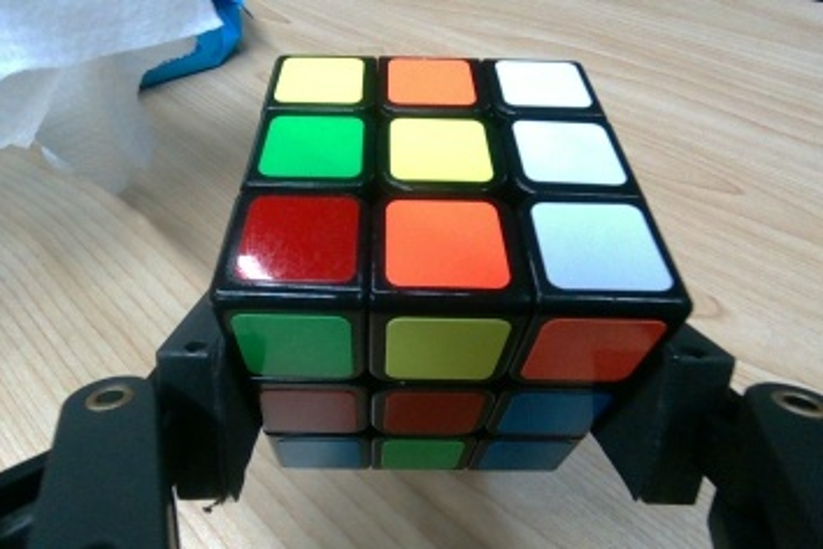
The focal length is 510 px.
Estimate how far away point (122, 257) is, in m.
0.209
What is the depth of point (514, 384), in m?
0.076
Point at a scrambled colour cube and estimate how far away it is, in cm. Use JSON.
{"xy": [433, 233], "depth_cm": 6.8}
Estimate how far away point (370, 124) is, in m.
0.081
